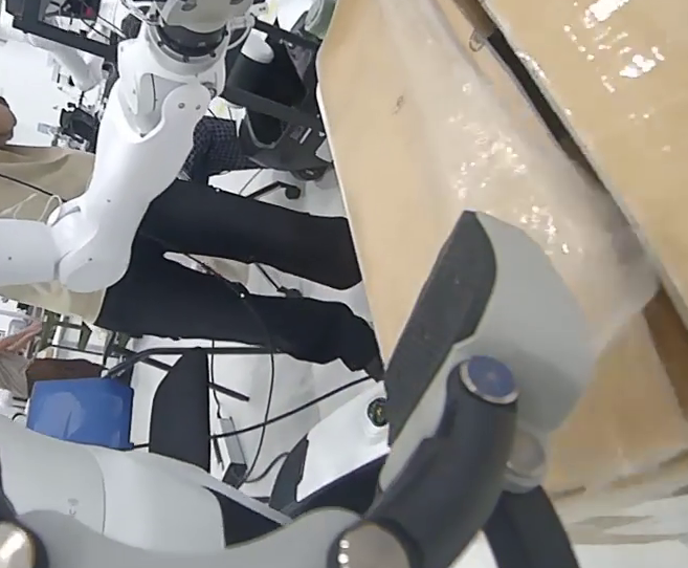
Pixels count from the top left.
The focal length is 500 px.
Q1. camera to the spot at (x=234, y=219) distance pls
(in cm) A rough figure will do.
A1. 113 cm.

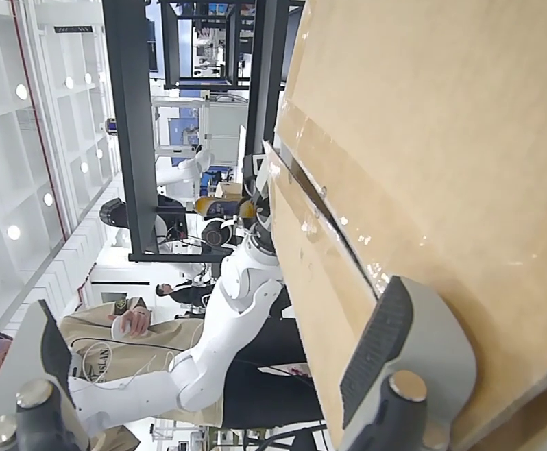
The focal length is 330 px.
Q2. camera to the spot at (x=1, y=41) distance pls
(in cm) A rough figure will do.
A2. 414 cm.

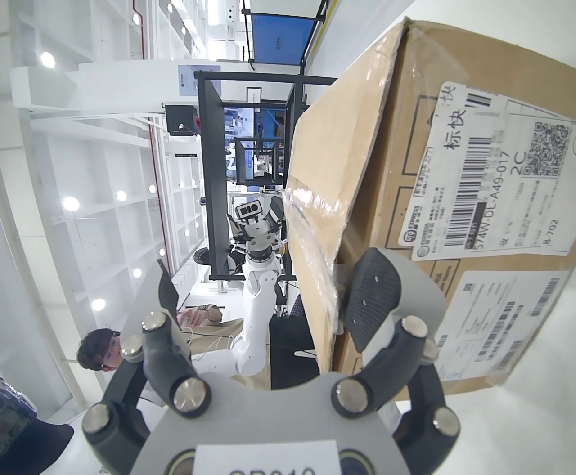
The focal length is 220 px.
Q3. camera to the spot at (x=155, y=64) distance pls
(in cm) A rough figure will do.
A3. 325 cm.

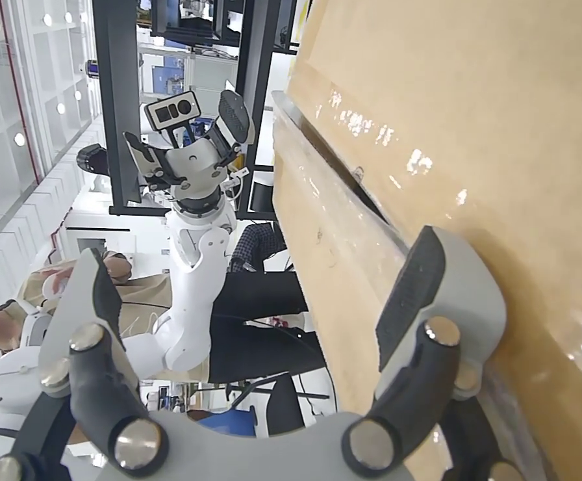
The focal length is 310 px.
Q4. camera to the spot at (x=576, y=164) distance pls
(in cm) A rough figure will do.
A4. 8 cm.

